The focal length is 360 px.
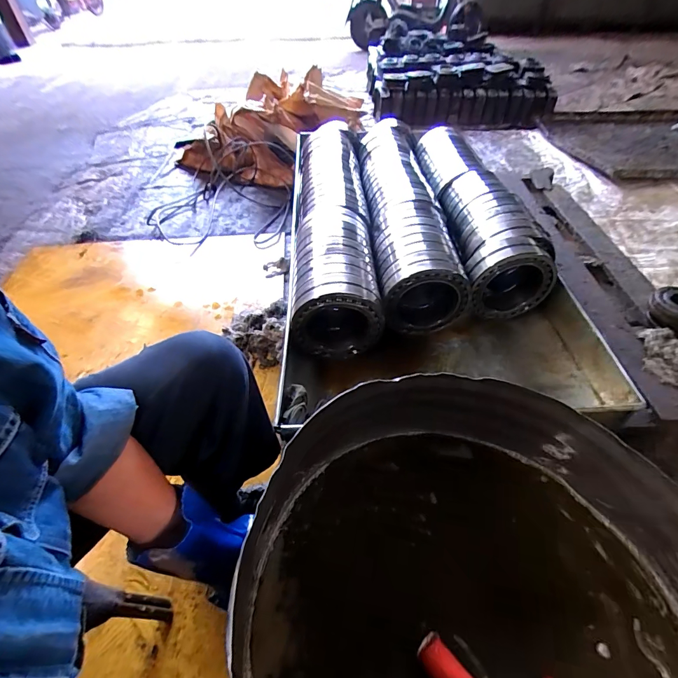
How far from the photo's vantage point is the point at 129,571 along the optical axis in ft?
2.348

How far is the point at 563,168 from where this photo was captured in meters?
1.758

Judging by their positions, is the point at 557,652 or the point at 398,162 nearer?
the point at 557,652

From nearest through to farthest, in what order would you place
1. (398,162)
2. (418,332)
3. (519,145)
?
1. (418,332)
2. (398,162)
3. (519,145)

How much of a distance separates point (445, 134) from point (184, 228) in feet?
3.669

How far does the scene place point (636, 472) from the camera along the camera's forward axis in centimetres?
49.3

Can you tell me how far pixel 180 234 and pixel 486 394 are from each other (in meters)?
1.429

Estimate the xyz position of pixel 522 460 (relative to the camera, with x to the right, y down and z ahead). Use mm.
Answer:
(312, 206, 620)

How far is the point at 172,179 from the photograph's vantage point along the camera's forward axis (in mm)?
2002

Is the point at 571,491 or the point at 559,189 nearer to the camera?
the point at 571,491

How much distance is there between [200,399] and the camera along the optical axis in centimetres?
44.7

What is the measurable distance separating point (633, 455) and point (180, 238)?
156.4cm

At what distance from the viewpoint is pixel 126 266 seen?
1421mm

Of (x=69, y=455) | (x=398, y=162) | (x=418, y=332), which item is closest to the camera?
(x=69, y=455)

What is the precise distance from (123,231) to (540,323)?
169.9 cm

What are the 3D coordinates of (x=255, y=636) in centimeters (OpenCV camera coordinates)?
(-10.2, 36.4, 44.6)

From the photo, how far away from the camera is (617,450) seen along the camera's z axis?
0.503m

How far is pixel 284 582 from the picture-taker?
19.12 inches

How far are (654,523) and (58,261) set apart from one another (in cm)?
189.5

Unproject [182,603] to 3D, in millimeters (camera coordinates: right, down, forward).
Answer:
(-283, 478, 661)

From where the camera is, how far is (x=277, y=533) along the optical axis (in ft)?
1.722

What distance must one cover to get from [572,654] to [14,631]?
1.846 feet

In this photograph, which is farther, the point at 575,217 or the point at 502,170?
the point at 502,170
